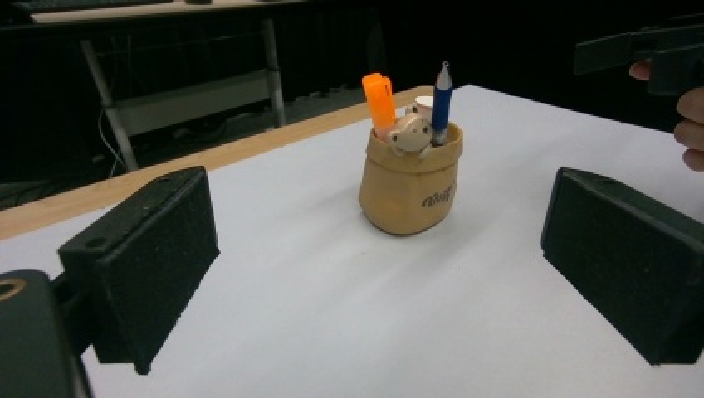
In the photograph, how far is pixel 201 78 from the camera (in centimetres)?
197.7

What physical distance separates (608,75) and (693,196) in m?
0.63

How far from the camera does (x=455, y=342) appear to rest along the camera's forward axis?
8.64 inches

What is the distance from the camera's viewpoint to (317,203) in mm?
350

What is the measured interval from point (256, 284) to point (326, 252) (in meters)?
0.06

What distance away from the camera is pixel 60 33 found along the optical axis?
0.84 metres

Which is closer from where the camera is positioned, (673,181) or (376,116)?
(376,116)

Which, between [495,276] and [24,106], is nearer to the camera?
[495,276]

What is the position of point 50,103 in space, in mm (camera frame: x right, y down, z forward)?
(-1126, -360, 1337)

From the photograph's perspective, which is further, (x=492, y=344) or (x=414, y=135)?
(x=414, y=135)

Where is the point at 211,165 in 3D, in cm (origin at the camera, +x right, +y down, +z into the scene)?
(-17.6, -4.4, 45.1)

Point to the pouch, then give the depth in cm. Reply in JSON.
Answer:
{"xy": [409, 184], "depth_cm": 27.8}

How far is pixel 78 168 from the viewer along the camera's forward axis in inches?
58.94

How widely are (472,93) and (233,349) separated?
566mm

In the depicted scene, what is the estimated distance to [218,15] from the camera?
1.08 meters

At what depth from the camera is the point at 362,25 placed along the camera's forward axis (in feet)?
8.43

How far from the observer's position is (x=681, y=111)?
27.2cm

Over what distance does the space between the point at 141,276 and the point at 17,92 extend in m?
1.74
